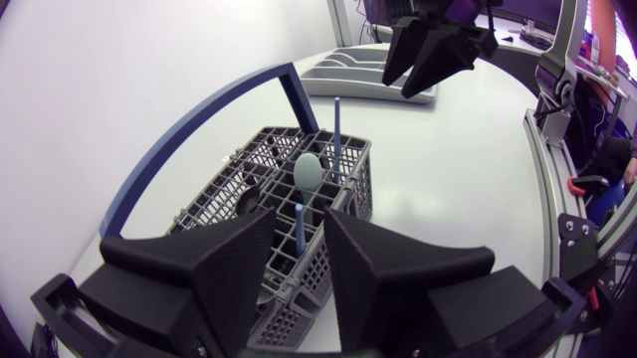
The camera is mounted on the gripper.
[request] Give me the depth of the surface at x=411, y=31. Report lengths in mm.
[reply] 217 mm
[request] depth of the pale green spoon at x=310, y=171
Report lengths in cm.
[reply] 19 cm
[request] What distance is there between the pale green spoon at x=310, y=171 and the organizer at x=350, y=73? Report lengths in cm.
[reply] 46 cm
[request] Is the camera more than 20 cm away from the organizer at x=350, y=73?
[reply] yes
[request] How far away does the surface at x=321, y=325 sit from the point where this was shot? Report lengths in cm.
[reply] 20 cm
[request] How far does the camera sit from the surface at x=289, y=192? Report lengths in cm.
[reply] 20 cm
